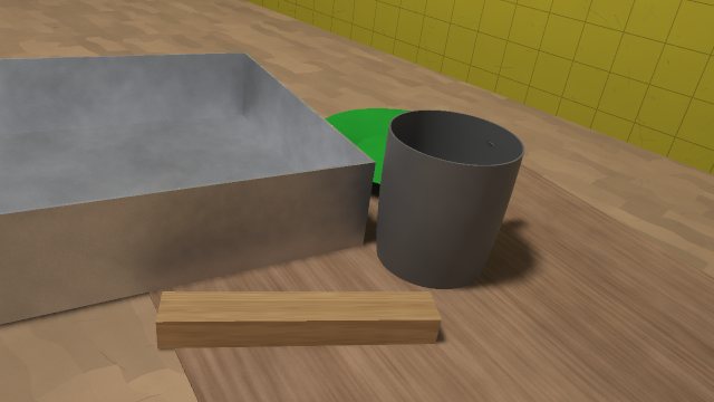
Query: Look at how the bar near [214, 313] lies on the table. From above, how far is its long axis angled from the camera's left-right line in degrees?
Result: 9
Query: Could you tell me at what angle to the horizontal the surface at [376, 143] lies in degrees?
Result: 0
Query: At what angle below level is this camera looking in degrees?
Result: 29
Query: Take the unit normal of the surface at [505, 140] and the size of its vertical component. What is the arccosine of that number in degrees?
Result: 90
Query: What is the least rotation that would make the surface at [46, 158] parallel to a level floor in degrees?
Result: 0
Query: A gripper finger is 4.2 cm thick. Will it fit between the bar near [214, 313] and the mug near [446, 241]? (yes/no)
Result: No
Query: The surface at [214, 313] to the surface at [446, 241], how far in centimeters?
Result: 13.1
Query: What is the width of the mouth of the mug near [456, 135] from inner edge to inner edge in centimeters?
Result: 7.6
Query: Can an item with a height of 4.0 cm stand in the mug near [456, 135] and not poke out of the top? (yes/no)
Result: Yes
